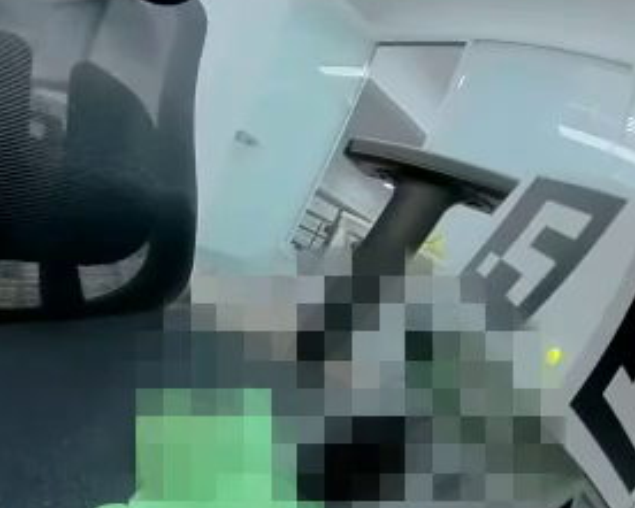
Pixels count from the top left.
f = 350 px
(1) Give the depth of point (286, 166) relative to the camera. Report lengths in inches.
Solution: Roughly 122 inches.
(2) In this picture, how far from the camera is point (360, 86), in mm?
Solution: It's roughly 3198 millimetres from the lens.
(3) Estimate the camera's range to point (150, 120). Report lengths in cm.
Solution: It's 40 centimetres away.
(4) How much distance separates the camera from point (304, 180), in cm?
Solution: It's 322 centimetres away.
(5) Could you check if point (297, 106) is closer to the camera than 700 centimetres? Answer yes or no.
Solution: yes
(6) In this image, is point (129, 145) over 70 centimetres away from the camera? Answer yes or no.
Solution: no
